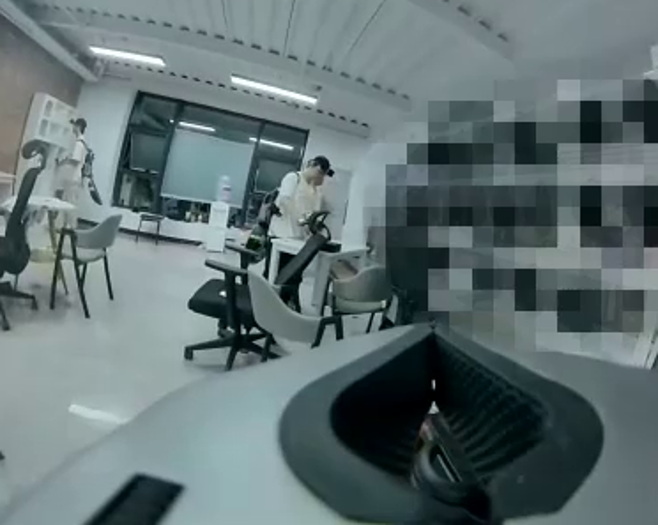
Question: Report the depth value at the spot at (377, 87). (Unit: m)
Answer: Roughly 3.208m.

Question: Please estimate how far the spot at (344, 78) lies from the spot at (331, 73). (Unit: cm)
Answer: Roughly 18.3cm.

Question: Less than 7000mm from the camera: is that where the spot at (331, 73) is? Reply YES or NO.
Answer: YES.

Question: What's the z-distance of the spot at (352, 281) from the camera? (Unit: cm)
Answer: Roughly 185.2cm.

